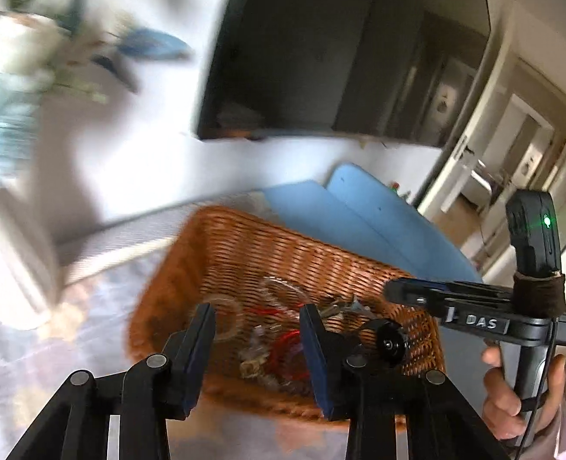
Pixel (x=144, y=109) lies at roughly 22.2 centimeters from the camera.
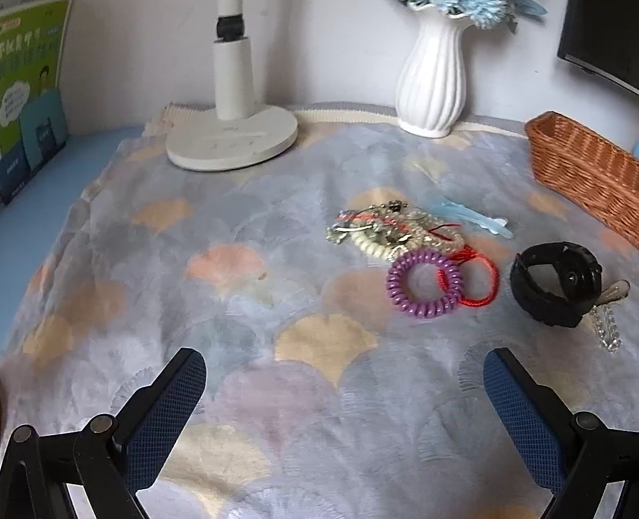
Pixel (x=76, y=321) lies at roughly 18.2 centimeters from the camera.
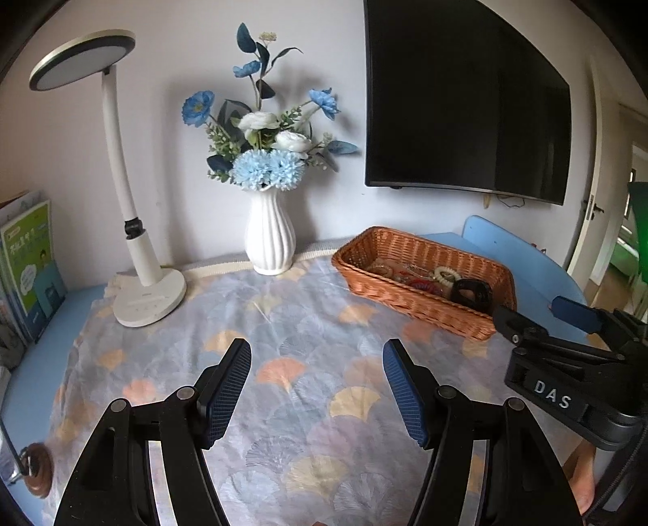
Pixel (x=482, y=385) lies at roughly 24.1 centimeters from the camera.
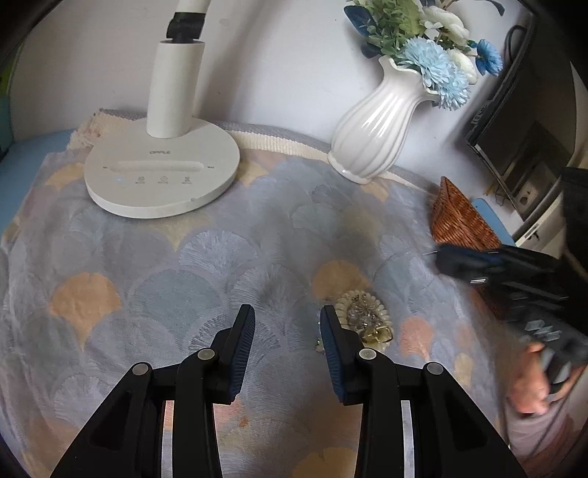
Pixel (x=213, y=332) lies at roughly 12.2 centimeters from the camera.
